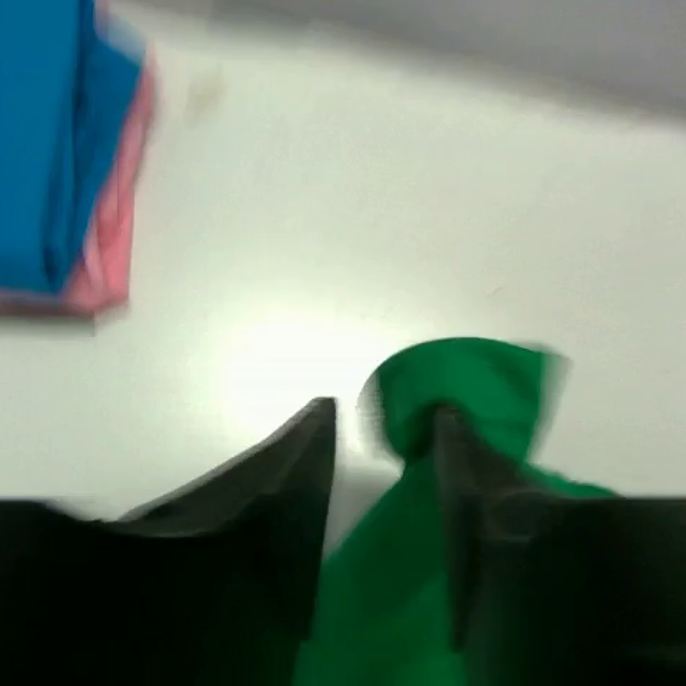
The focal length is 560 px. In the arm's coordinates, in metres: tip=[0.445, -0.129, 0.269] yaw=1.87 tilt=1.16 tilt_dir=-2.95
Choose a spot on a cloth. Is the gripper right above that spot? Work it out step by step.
Cloth: at (47, 89)
Spot straight below the gripper: (305, 465)
Error right in the picture ≈ -0.164 m
Error up in the picture ≈ 0.201 m
Picture right, in the arm's axes = (cos(yaw), sin(yaw)) = (cos(1.87), sin(1.87)) = (-0.295, 0.956)
Picture up, in the arm's axes = (-sin(yaw), cos(yaw)) = (-0.956, -0.295)
Move = error right * picture right + error up * picture up = -0.164 * (-0.295, 0.956) + 0.201 * (-0.956, -0.295) = (-0.144, -0.216) m
Target = tip + move = (0.445, -0.129) + (-0.144, -0.216) = (0.301, -0.345) m
Distance to move = sqrt((-0.144)^2 + (-0.216)^2) = 0.260 m
Lined up (within 0.02 m)? 0.260 >= 0.02, so no
